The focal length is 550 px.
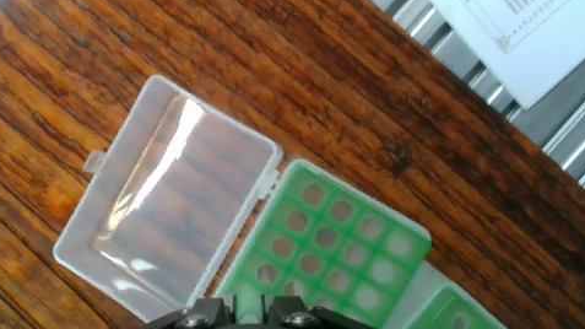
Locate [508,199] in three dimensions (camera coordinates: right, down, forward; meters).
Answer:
(0.168, 0.027, 0.447)

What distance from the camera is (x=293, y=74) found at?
42.3 cm

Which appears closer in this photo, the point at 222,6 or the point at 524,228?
the point at 222,6

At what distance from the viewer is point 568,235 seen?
1.492ft

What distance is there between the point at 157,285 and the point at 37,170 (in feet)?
0.42

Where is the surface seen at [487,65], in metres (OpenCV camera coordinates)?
(0.149, -0.076, 0.434)

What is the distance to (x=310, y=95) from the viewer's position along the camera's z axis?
0.43 m

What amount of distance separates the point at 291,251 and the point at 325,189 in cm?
3.8

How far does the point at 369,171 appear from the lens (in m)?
0.44

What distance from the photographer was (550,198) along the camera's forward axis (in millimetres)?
450

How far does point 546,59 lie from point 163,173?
1.001 feet

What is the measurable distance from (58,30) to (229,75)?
133 millimetres

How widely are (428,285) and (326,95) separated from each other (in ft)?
0.57

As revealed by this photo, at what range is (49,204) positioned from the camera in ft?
1.38

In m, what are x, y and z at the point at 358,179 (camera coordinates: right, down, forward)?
(0.052, 0.012, 0.437)

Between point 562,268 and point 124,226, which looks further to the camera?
point 562,268

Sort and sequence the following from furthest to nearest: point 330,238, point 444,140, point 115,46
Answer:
point 444,140 → point 115,46 → point 330,238

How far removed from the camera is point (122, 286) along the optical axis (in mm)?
430

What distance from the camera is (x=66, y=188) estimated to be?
0.42 m

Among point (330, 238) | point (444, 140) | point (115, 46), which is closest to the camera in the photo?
point (330, 238)

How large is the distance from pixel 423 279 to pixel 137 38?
26.6cm

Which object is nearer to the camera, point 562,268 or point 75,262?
point 75,262

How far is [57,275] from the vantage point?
42.8 cm
